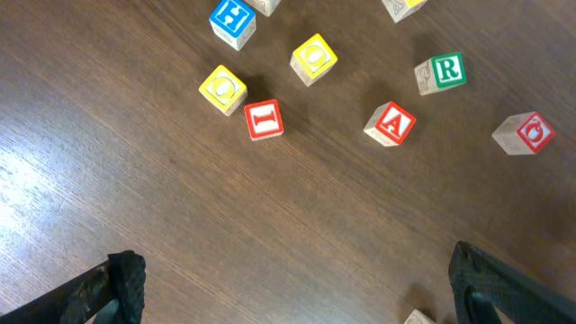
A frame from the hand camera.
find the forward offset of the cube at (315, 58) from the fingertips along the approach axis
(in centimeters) 20.5
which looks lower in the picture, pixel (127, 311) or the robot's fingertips pixel (127, 311)
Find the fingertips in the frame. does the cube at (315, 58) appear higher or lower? higher
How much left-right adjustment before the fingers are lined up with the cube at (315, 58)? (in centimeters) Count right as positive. 2.4
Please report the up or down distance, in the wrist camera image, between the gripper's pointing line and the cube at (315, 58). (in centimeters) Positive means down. -4.0
